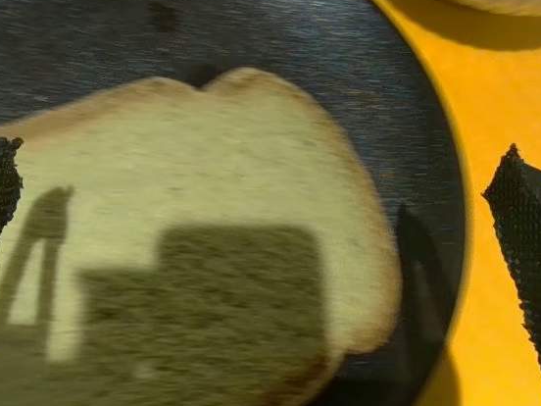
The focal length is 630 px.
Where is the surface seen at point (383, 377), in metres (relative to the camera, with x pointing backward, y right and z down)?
(-0.177, 0.030, 0.047)

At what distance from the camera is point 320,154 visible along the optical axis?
186 millimetres

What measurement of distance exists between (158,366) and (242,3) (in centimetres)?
12.1

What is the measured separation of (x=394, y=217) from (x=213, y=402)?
0.243 ft

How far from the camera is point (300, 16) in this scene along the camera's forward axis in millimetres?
209

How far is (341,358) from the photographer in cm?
16.7

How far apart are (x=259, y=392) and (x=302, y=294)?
0.091 ft

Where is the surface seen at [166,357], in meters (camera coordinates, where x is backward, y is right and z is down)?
(-0.154, -0.027, 0.038)

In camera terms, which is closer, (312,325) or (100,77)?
(312,325)

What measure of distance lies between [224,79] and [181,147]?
1.06 inches

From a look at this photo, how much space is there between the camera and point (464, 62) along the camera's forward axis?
0.778ft

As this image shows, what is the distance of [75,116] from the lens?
0.175 metres

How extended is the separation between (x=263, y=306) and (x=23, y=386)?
0.063 m

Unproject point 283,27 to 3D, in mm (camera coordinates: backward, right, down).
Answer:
(-208, 3, -57)

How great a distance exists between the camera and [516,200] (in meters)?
0.120

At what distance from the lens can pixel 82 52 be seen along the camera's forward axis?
195mm

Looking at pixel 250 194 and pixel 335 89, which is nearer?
pixel 250 194

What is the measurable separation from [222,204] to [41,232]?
49mm

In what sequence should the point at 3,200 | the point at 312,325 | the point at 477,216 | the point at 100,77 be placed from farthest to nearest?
the point at 477,216, the point at 100,77, the point at 312,325, the point at 3,200

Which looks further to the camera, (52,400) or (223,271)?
(223,271)

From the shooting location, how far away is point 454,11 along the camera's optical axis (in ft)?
0.797

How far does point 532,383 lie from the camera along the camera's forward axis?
204mm

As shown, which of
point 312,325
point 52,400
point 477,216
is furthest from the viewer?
point 477,216
